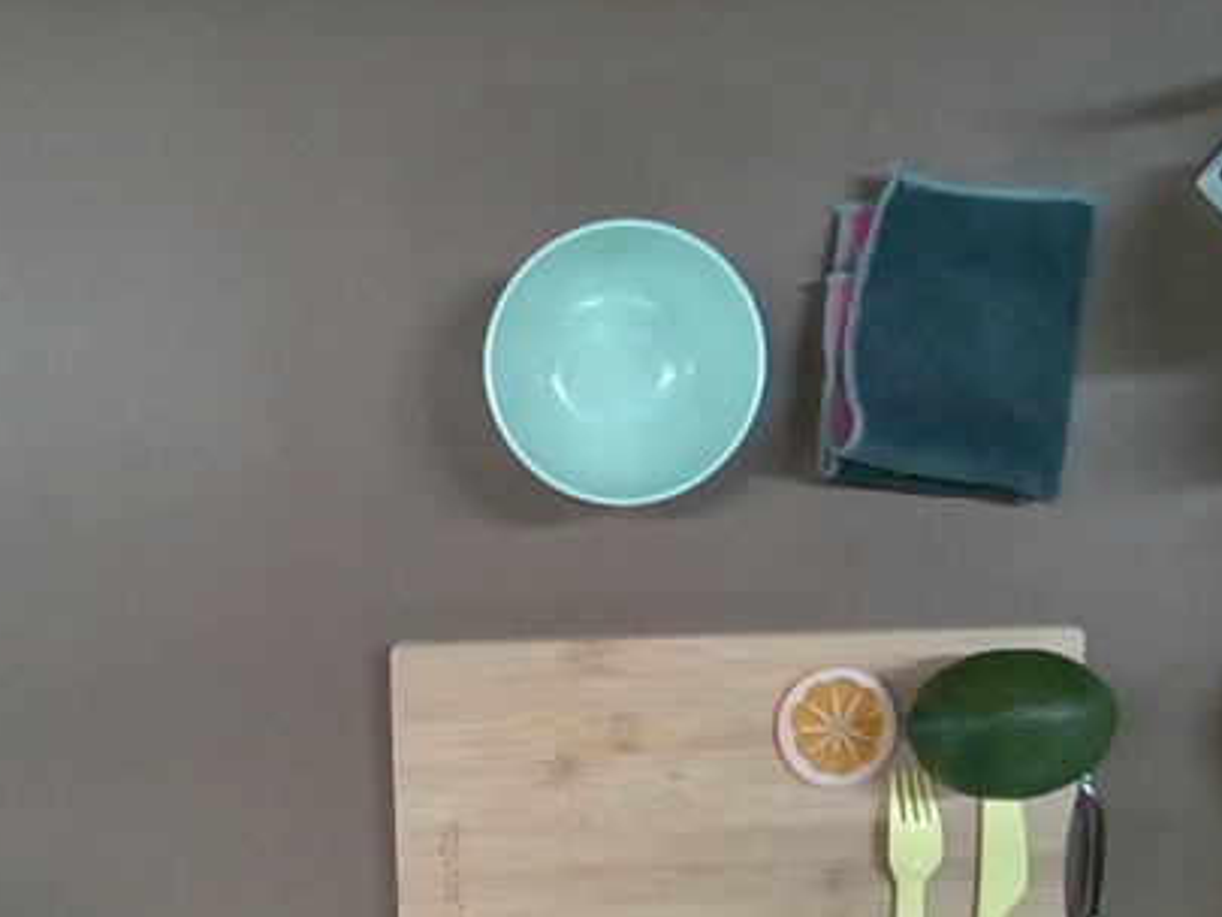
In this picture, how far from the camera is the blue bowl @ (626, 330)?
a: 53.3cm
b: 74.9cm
a
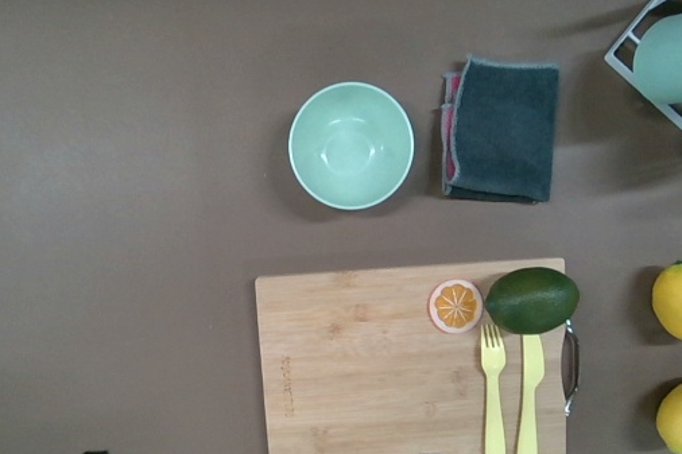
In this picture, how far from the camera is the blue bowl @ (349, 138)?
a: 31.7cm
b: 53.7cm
b
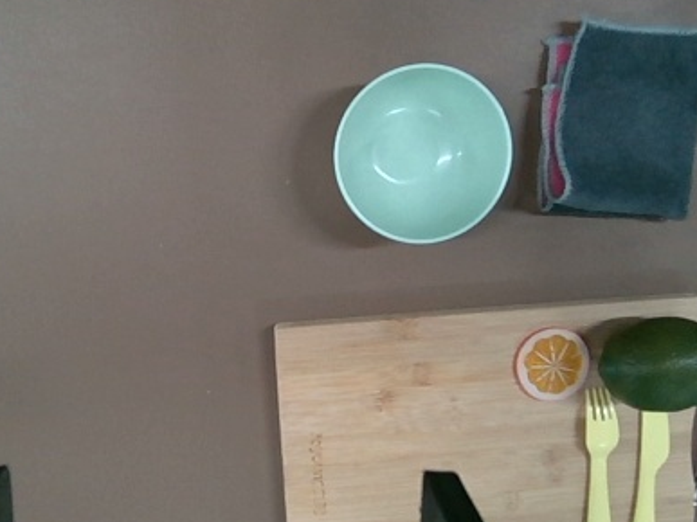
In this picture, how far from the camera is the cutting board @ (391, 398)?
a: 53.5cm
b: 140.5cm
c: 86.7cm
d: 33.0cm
a
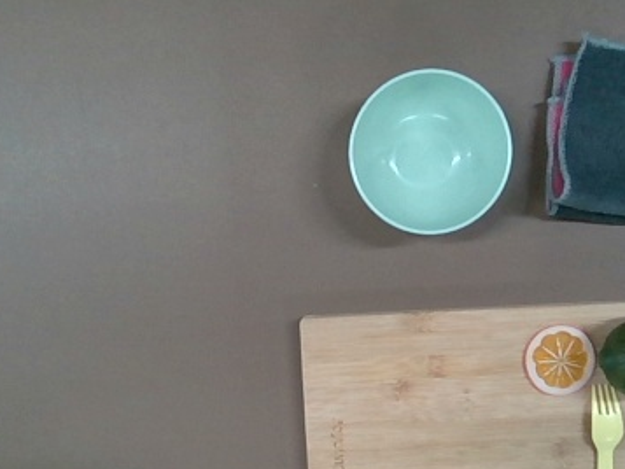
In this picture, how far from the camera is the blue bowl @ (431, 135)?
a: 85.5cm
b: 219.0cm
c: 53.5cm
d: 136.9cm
c
